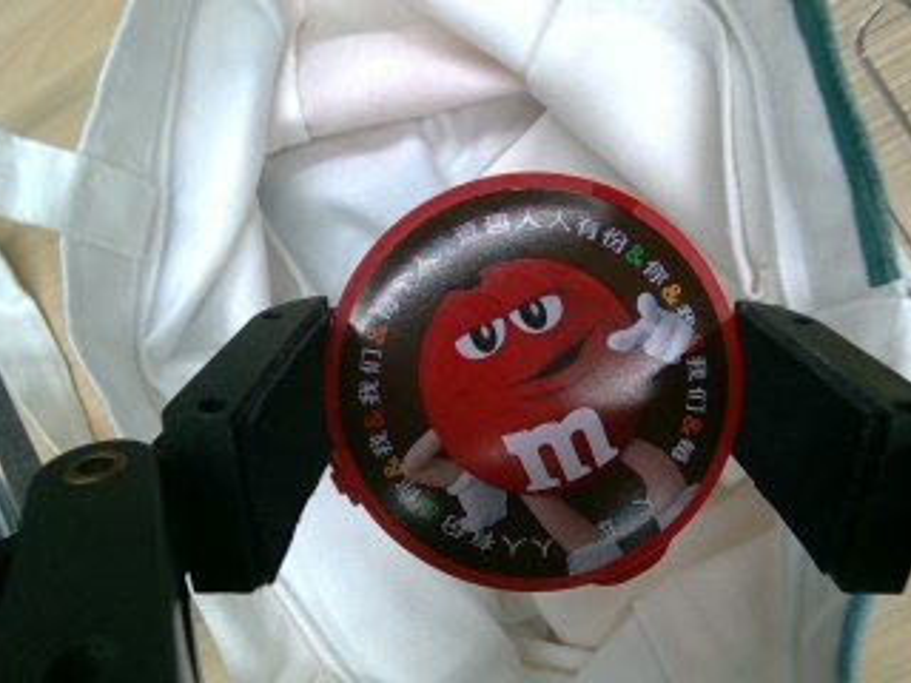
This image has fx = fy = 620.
Could you tell me whether the red round tin would fit into a gap 1.6 in wide? Write 1 for yes and 0 for no.

0

What is the direct line distance between the white tote bag at column 294, row 115 and the red round tin at column 533, row 357?

7.4 in

Please compare the white tote bag and the red round tin and say which is nearer to the camera.

the red round tin

